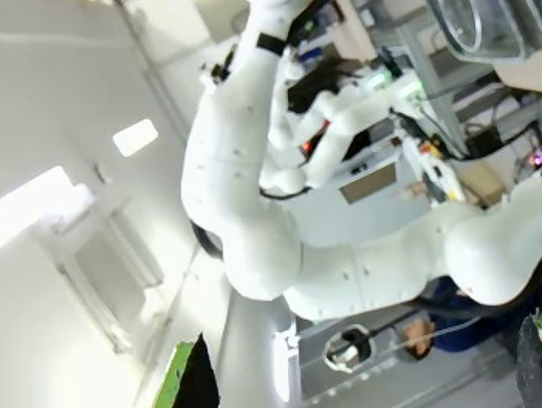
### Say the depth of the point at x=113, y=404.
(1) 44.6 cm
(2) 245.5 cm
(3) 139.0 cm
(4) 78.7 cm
2

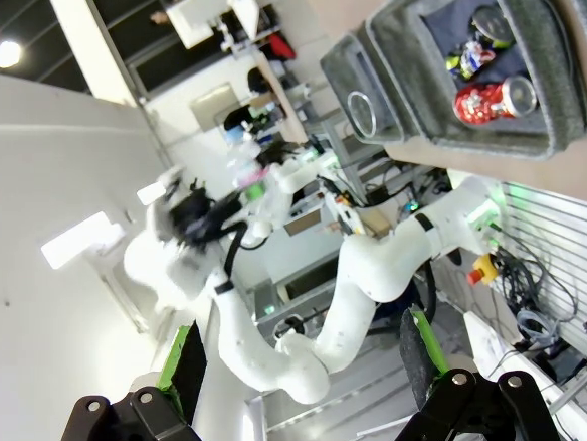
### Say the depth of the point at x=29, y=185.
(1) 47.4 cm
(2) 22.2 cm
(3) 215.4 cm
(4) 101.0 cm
3

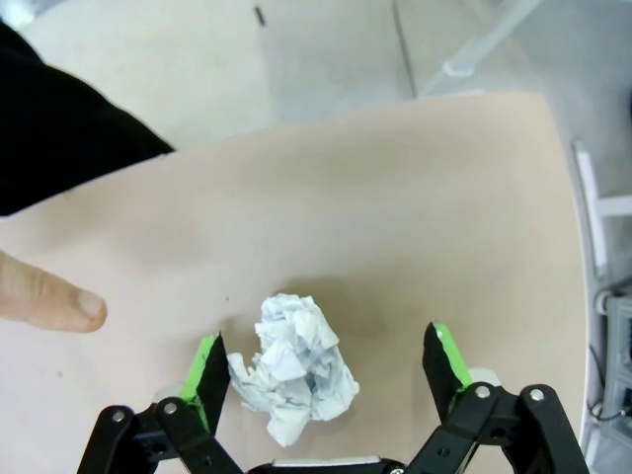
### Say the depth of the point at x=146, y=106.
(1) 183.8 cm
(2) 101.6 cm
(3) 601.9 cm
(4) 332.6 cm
2

